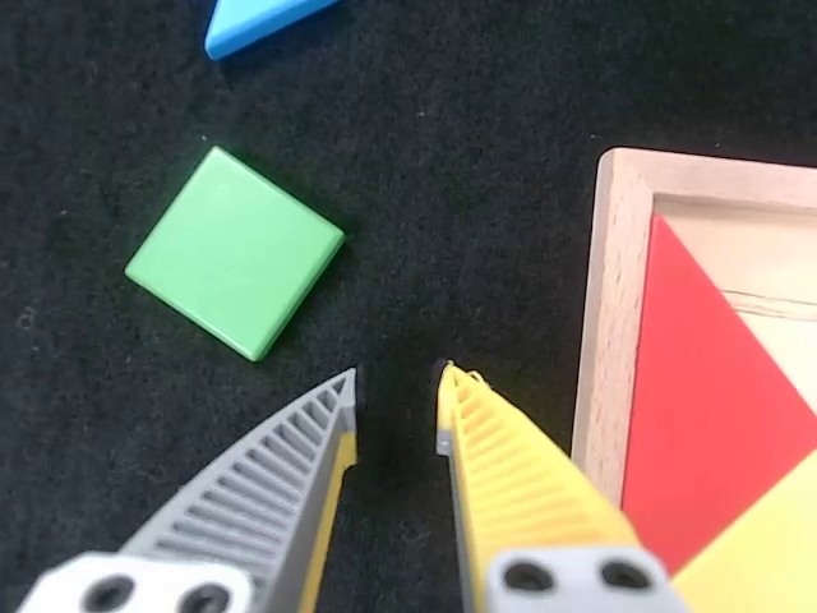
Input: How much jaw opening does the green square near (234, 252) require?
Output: 3.5 centimetres
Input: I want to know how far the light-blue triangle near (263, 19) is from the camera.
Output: 13.1 centimetres
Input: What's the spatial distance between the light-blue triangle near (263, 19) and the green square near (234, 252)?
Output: 5.3 centimetres
